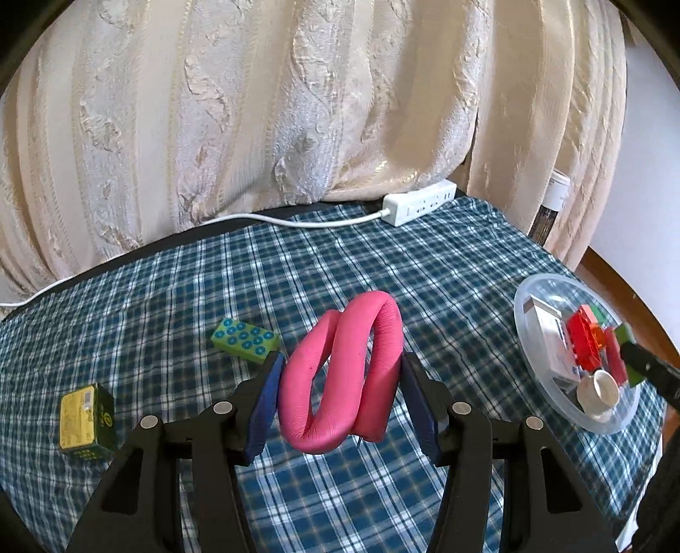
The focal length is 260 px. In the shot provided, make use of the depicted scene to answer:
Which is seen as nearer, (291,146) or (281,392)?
(281,392)

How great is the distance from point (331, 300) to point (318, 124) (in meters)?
0.211

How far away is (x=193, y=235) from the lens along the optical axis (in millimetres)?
357

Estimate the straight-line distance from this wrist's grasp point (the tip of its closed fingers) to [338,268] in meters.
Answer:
0.181

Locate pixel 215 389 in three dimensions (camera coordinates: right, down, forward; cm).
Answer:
(-10.4, 8.3, 18.8)

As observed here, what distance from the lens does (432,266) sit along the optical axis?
30.8 centimetres

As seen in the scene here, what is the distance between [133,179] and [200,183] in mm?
111

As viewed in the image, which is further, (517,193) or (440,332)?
(517,193)

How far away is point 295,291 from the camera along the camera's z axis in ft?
0.901

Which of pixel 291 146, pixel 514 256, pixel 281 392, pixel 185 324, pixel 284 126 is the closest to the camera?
pixel 281 392

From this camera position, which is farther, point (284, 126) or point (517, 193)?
point (517, 193)

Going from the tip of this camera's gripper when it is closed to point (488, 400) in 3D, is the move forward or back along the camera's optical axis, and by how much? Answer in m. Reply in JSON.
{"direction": "forward", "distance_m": 0.051}

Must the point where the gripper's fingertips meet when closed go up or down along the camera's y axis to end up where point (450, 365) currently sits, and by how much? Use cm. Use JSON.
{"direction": "down", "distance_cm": 3.2}

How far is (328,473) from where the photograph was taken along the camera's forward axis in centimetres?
14.5

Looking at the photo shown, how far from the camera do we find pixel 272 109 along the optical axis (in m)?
0.246

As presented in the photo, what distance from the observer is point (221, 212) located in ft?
1.210

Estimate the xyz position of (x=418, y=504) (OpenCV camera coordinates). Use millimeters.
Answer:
(52, 145, 126)

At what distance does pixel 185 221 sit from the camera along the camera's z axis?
351 mm

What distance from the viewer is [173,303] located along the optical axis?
0.256m

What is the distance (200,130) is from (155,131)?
68 millimetres

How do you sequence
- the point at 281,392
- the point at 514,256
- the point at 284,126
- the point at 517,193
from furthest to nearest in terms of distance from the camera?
the point at 517,193, the point at 514,256, the point at 284,126, the point at 281,392

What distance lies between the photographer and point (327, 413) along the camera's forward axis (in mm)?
89

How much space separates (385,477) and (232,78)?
0.451 metres

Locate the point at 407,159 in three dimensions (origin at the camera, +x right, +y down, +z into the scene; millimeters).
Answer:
(103, -199, 360)

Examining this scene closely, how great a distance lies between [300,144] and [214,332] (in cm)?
24.1

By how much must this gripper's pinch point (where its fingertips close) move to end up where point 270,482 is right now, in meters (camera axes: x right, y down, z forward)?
(-0.048, 0.097, 0.007)

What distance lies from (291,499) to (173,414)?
4.59 inches
